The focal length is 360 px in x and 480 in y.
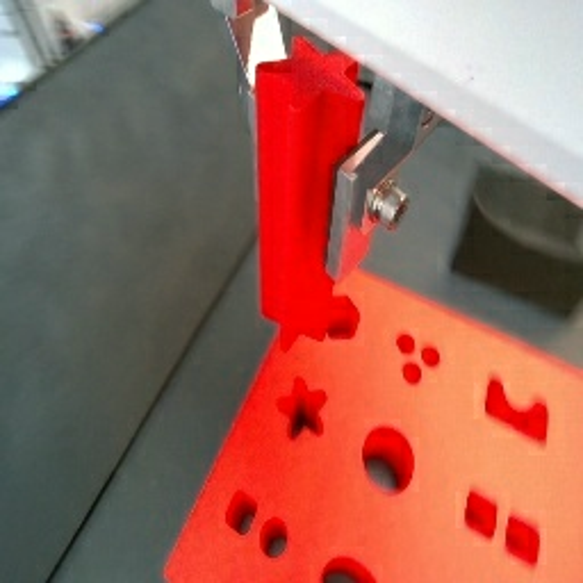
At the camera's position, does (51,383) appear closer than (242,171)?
Yes

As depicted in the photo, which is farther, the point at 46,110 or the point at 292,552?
the point at 46,110

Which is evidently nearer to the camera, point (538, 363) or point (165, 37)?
point (538, 363)

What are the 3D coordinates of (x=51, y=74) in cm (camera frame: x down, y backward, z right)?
(-14.1, -30.0, -19.8)

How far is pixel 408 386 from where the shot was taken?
272 millimetres

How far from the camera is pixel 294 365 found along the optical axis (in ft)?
0.940

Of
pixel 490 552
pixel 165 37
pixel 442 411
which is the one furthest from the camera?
pixel 165 37

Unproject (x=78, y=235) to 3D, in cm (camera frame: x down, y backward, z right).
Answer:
(-3.7, -30.0, -17.5)

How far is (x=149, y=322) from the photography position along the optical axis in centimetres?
33.3

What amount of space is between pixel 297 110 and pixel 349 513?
0.661 ft

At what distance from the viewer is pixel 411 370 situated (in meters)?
0.284

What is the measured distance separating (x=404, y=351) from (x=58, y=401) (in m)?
0.282

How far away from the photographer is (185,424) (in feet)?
1.053

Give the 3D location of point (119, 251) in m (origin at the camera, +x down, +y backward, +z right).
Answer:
(-0.029, -0.321, -0.149)

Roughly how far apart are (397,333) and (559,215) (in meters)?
0.241

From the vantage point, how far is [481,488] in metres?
0.236

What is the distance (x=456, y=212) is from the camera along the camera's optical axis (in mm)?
424

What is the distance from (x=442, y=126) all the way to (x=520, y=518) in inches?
16.01

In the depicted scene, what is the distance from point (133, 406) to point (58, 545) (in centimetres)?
9.2

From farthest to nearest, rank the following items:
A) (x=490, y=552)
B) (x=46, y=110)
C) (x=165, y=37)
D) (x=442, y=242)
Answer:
(x=442, y=242), (x=165, y=37), (x=46, y=110), (x=490, y=552)

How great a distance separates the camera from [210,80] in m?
0.396

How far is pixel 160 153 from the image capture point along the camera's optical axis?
35.2 centimetres

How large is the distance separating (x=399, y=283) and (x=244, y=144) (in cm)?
21.2
